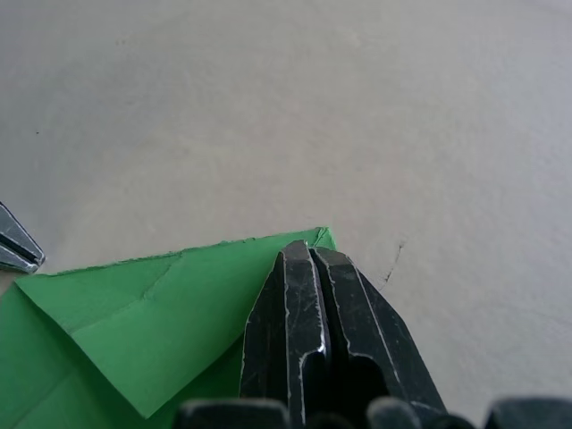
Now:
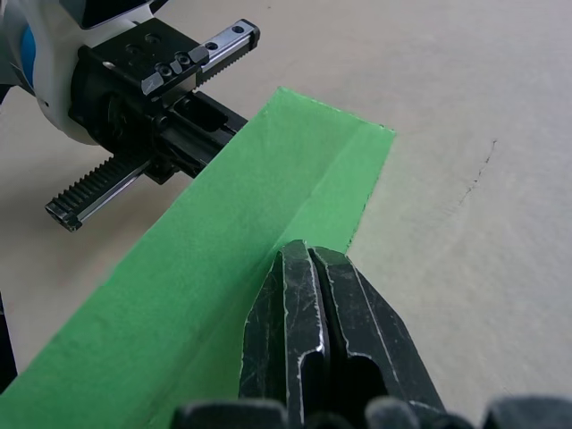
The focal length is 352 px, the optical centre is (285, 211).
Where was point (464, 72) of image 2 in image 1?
[383, 112]
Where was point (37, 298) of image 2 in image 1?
out of view
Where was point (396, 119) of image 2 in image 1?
[286, 170]
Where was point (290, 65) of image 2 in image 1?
[164, 25]
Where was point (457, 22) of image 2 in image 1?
[388, 23]
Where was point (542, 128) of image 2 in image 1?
[457, 237]
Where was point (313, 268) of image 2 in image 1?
on the gripper
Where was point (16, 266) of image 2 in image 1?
out of view
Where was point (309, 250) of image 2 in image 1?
on the gripper
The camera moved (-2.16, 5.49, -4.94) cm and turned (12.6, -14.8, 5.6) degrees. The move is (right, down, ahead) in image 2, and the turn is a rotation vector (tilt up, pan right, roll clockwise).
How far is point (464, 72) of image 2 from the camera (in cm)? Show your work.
Match in image 1: (383, 112)
Lens distortion: small
Without the rotation = (383, 112) rotated by (-12.6, 14.8, -5.6) degrees = (477, 172)
Shift in y = 172 - 72 = 100 px
Pixels from centre = 172 - 211 = -39 px
Depth = (focal length · move down - pixels from centre · move ahead) / shift = (352 · 5.49 - (-39) · (-4.94)) / 100 = (1932.48 - 192.66) / 100 = 1739.82 / 100 = 17.4 cm
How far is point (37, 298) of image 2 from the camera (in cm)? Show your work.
Match in image 1: out of view, so can't triangulate
Estimated depth ≈ 17.8 cm
